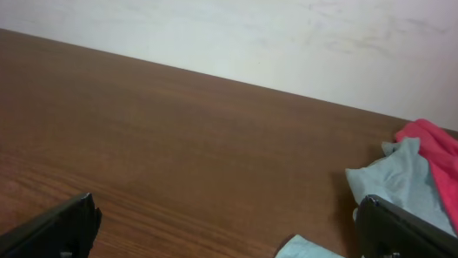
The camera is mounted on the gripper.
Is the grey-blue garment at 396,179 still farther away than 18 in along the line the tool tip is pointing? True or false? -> false
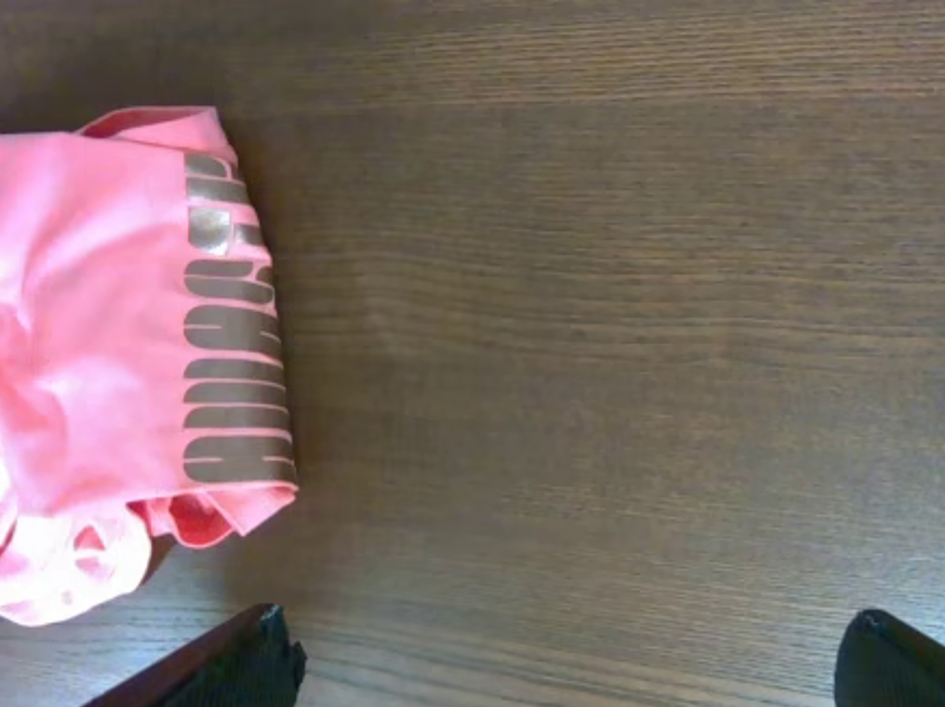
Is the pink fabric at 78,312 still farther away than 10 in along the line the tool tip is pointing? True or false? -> false
